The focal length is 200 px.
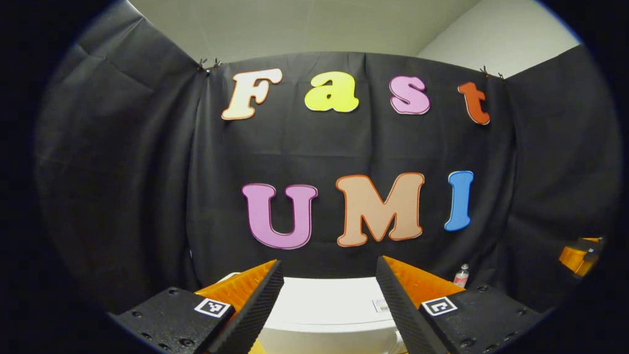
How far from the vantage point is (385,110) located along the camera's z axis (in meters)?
0.760

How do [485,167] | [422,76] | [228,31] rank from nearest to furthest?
[485,167] < [422,76] < [228,31]

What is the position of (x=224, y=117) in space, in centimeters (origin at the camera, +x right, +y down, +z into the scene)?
(-42.5, -30.5, 82.0)

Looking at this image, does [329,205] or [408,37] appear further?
[408,37]

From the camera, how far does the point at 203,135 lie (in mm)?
782

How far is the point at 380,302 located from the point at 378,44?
2.697 meters

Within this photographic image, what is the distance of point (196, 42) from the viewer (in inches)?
55.60

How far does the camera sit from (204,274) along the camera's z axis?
68.5cm

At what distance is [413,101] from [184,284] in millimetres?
1387

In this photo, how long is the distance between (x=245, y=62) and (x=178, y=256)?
3.758 feet

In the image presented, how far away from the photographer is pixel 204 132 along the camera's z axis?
78.5cm

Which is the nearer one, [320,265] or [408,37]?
[320,265]

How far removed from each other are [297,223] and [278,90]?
2.153 feet

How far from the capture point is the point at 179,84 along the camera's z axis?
0.691 metres

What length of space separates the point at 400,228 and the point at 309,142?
0.508 m

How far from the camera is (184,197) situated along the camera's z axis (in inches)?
28.39

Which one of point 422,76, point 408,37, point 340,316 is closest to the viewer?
point 340,316

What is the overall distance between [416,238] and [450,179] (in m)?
0.303

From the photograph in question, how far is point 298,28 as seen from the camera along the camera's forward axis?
1573 millimetres

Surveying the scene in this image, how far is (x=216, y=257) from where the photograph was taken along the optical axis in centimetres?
72.1

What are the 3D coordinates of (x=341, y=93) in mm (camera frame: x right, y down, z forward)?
(115, -417, 795)

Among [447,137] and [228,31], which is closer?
[447,137]

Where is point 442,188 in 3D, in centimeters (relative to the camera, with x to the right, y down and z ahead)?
(50.7, 5.9, 67.5)
